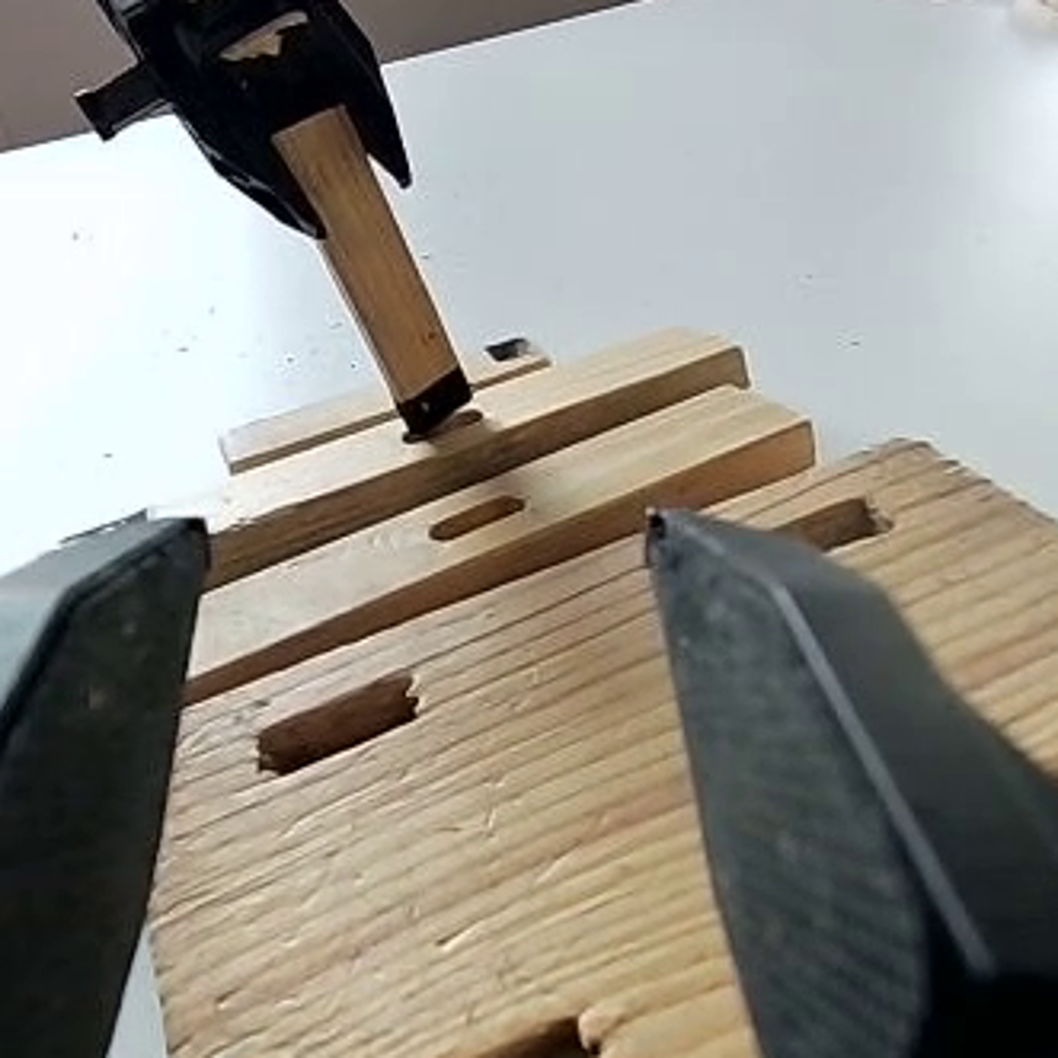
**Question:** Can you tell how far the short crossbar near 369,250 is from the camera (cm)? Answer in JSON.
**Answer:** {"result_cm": 28.8}

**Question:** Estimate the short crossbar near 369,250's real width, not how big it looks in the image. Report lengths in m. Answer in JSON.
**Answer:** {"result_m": 0.024}

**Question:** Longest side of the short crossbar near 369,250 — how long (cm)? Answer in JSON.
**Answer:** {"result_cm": 9.9}

